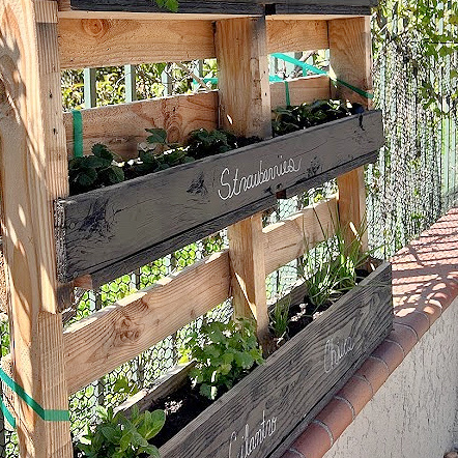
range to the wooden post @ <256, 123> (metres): 2.7
